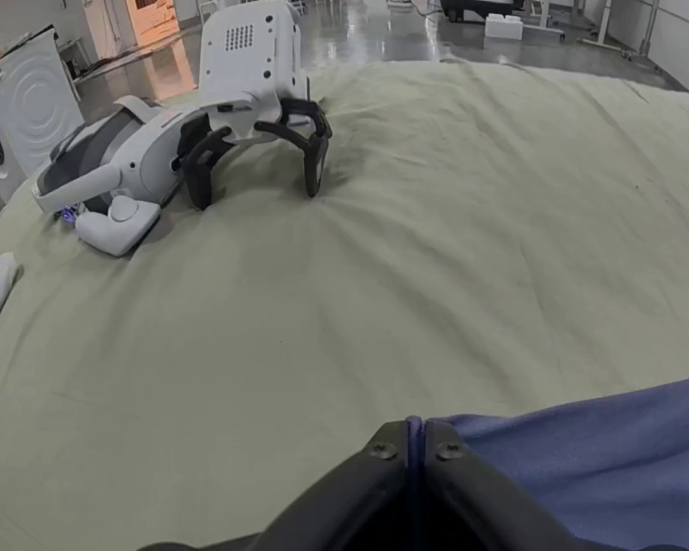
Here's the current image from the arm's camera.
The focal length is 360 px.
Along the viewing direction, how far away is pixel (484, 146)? 0.354 m
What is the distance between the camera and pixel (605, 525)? 0.116 m
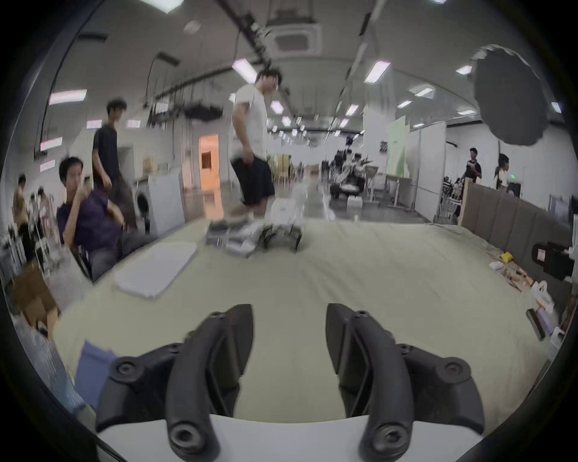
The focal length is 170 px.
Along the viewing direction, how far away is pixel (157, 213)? 1.842 m
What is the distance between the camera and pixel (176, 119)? 5.011 m
